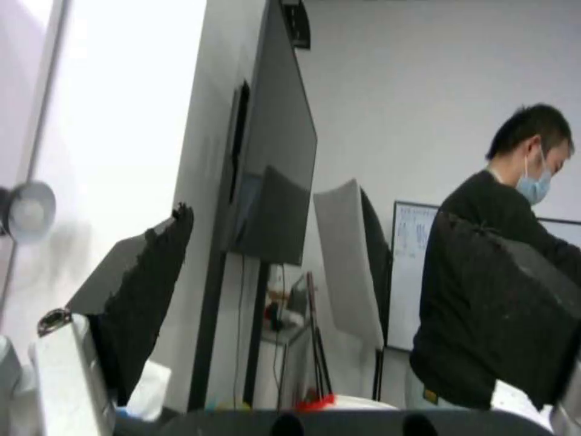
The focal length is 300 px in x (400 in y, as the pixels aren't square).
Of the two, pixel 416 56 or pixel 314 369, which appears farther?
pixel 416 56

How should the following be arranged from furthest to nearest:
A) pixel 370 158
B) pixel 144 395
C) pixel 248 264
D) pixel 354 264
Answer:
pixel 370 158 > pixel 354 264 > pixel 248 264 > pixel 144 395

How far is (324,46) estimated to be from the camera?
3346mm

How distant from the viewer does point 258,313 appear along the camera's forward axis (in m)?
1.397

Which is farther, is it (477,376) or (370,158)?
(370,158)

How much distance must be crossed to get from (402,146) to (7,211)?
9.643 feet

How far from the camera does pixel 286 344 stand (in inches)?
71.34

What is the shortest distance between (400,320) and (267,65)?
2.034 m

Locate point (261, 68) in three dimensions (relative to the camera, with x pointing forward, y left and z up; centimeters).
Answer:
(83.7, 8.4, 31.6)

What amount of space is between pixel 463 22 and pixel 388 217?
173.2 centimetres

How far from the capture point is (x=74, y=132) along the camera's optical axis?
922mm

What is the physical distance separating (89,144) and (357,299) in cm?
137.2

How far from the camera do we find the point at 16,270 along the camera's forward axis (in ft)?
2.993

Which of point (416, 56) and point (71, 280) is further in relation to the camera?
point (416, 56)

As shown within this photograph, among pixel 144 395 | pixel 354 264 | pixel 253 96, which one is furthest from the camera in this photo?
pixel 354 264

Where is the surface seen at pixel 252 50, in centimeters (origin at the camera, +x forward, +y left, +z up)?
(115.6, 15.2, 49.0)

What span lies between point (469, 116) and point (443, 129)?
255 millimetres

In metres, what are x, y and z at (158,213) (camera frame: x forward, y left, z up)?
(0.822, 0.372, 0.006)

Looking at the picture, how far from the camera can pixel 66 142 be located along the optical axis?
0.924 m

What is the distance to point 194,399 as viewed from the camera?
861 mm

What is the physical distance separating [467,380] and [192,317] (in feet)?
2.850

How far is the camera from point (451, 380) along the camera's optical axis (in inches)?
35.62

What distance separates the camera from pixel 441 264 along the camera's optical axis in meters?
0.967
